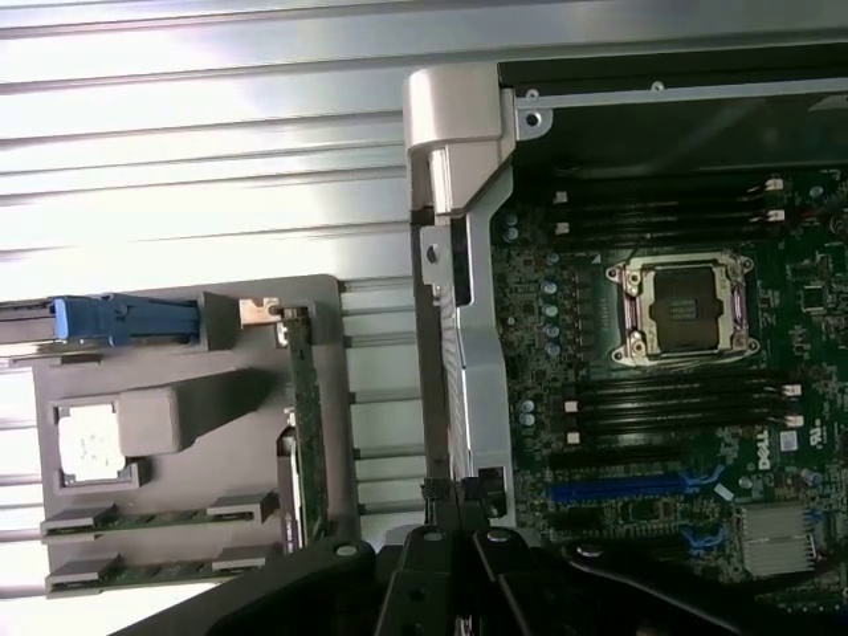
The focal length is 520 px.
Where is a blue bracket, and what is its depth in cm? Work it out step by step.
Position in the image: (115, 318)
Opposite edges: (126, 296), (126, 345)
Apparent span = 345 - 296 = 49 px
Real span ~ 2.4 cm
Distance from the camera = focal length * real span / apparent span = 520 * 2.4 / 49 = 25.5 cm
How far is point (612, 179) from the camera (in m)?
0.352
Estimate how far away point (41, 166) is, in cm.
37.0
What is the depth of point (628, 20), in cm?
36.5
